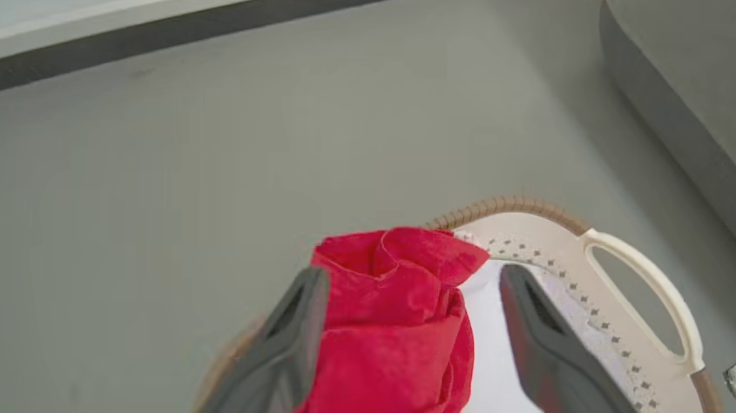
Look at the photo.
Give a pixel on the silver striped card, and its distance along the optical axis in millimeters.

Silver striped card not visible

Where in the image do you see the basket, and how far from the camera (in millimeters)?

(631, 330), 282 mm

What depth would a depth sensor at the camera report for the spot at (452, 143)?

514 mm

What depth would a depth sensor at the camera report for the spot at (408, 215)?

465 mm

